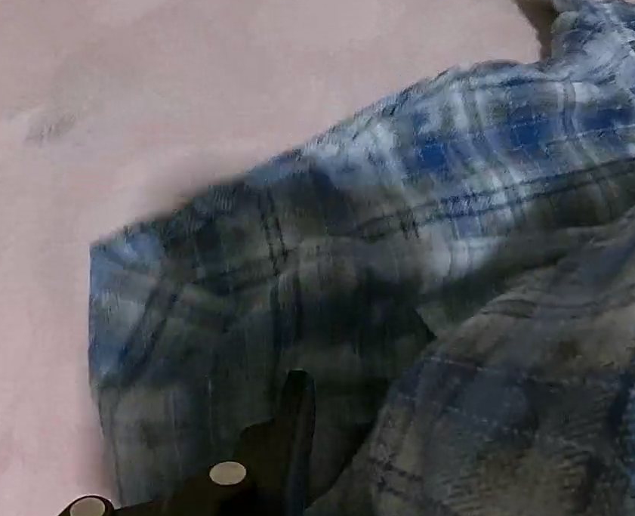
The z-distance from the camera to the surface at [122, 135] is 17 cm.
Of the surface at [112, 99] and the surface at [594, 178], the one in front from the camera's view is the surface at [594, 178].
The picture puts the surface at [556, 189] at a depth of 14 cm.
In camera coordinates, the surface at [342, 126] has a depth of 16 cm.
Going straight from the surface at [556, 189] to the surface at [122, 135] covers 17 cm.
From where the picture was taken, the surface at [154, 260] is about 14 cm away.
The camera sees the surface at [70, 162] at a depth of 17 cm.
